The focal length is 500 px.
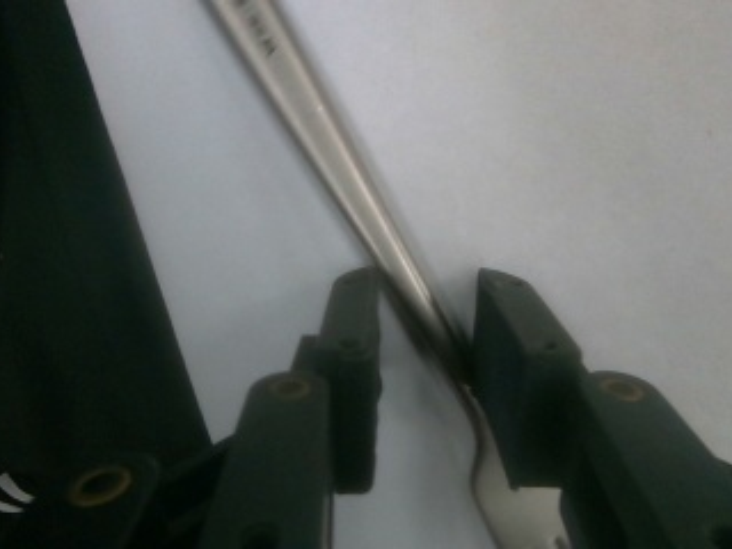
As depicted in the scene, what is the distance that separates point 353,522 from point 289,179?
80 mm

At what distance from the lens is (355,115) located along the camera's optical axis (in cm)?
10.6

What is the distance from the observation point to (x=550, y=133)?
0.105 m

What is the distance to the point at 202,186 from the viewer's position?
10.8 cm

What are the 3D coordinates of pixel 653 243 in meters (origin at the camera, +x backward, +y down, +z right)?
(-0.107, -0.007, 0.064)

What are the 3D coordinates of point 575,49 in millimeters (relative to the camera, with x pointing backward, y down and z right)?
(-104, -48, 45)

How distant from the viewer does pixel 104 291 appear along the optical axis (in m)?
0.111

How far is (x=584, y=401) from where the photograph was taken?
6.5 centimetres

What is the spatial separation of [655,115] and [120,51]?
0.115m

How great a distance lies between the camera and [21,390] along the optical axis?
115mm

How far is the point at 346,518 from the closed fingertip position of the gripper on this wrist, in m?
0.053

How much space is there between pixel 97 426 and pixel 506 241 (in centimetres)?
10.1

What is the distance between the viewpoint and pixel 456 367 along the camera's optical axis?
111 mm

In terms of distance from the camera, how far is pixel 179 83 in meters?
0.106

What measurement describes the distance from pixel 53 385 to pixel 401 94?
101mm

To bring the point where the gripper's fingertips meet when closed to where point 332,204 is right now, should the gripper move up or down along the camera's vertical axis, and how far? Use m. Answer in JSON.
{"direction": "up", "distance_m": 0.022}

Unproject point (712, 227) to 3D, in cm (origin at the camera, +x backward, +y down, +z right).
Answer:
(-10.6, -1.0, 7.7)

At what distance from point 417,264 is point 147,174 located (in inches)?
2.41

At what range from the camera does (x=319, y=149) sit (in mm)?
106

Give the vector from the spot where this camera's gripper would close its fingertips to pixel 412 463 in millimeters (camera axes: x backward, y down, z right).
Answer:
(-2, 37, -2)

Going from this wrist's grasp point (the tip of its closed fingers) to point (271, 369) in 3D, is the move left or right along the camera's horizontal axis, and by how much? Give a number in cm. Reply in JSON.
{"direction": "left", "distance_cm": 3.4}

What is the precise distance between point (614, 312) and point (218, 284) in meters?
0.088
